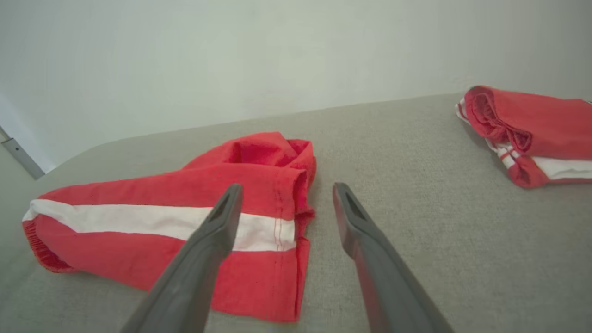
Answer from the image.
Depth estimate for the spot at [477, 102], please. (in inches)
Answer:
Around 10.8 inches.
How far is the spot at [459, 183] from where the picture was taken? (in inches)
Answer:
Looks like 8.4 inches.
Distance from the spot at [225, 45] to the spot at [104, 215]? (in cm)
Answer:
Close to 54.3 centimetres.
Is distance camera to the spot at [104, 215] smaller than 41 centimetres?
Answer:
Yes
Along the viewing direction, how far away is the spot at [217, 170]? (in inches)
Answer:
Estimated at 8.0 inches.
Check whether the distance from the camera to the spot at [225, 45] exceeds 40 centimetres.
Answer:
Yes
